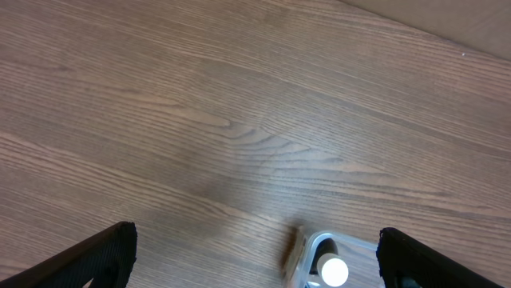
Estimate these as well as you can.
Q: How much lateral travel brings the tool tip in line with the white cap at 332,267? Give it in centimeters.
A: It's 8 centimeters right.
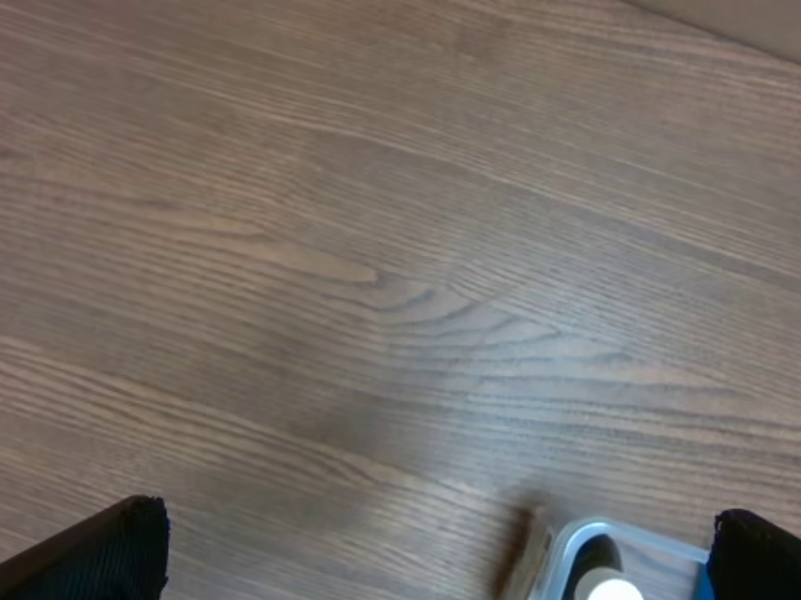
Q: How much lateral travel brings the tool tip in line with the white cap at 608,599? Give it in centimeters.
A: It's 8 centimeters right.
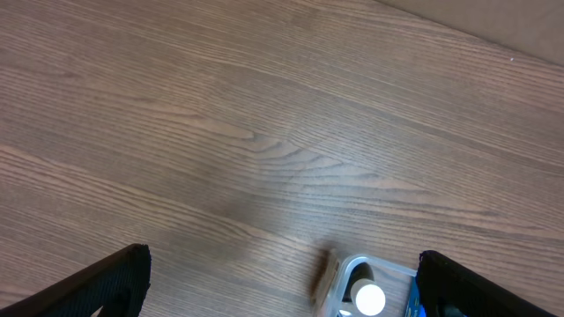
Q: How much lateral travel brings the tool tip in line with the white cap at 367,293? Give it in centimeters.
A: It's 8 centimeters right.
